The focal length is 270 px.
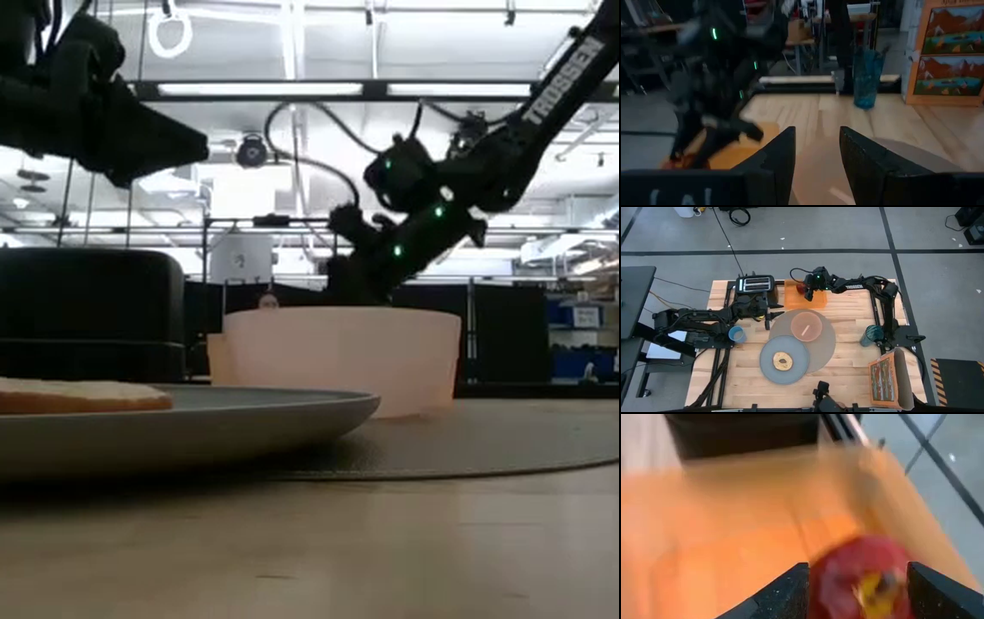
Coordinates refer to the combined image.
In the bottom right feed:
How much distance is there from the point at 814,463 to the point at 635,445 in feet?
0.657

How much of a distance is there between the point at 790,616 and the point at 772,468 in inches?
5.21

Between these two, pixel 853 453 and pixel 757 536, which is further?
pixel 757 536

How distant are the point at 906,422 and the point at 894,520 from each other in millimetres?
1927

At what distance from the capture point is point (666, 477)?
176mm

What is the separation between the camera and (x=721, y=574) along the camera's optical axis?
8.20 inches

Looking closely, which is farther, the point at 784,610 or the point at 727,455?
the point at 727,455

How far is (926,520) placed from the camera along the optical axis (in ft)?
0.562

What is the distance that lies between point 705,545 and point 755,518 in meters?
0.043

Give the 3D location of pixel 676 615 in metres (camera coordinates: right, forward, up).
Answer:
(-0.083, 0.188, -0.065)

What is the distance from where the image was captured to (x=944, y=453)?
5.554 feet

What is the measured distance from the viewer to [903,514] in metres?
0.191

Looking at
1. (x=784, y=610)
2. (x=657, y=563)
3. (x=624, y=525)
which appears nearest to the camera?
(x=784, y=610)

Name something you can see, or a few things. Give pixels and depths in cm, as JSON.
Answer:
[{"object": "red apple", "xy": [862, 583], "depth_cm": 11.7}]

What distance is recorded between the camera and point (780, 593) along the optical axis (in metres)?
0.076

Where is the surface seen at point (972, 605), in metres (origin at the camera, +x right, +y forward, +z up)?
(0.043, 0.064, -0.023)

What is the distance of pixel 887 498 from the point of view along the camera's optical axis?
0.205m

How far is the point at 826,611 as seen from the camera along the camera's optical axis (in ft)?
0.379
